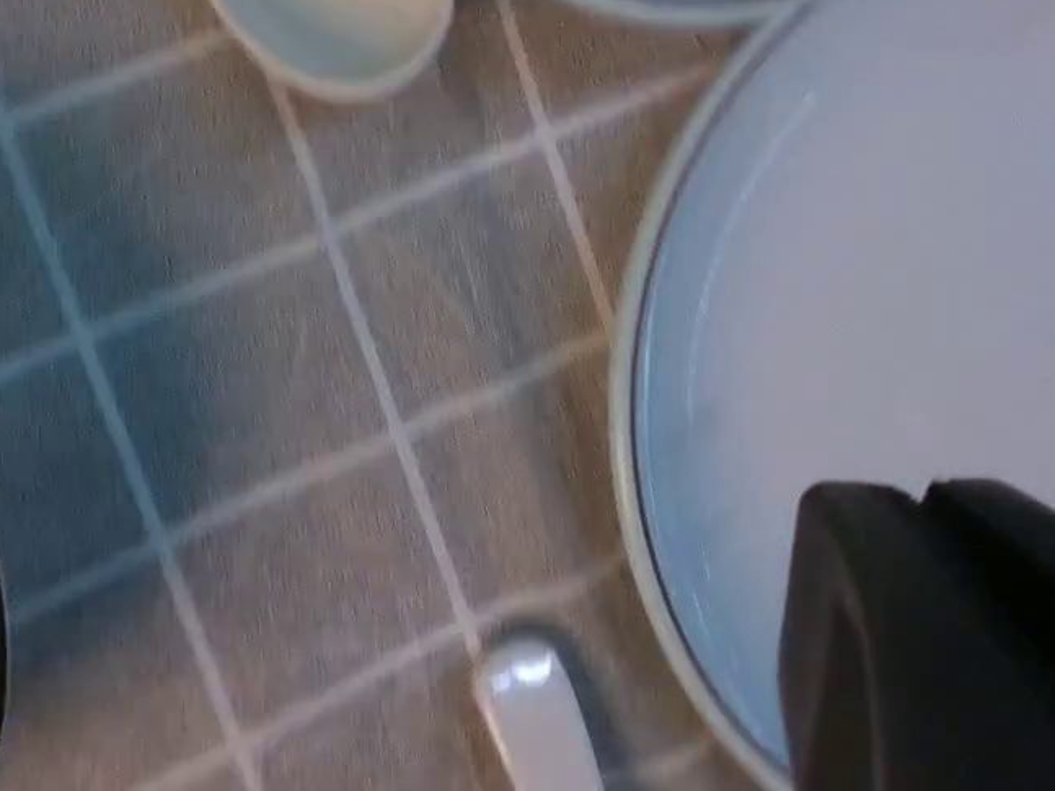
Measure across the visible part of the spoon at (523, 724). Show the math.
Physical size ≈ 1.8 cm
Opposite edges: (492, 736), (580, 705)
Size in pixels = √((580 - 492)² + (736 - 705)²) = 93 px
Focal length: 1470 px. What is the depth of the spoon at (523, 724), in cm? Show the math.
Distance from the camera = focal length · physical size / size in pixels = 1470 · 1.8 / 93 = 28.5 cm
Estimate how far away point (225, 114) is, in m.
0.260
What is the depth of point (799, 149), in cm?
27.4
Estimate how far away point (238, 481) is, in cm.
26.5
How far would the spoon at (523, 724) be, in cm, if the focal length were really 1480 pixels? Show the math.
Distance from the camera = focal length · physical size / size in pixels = 1480 · 1.8 / 93 = 28.6 cm
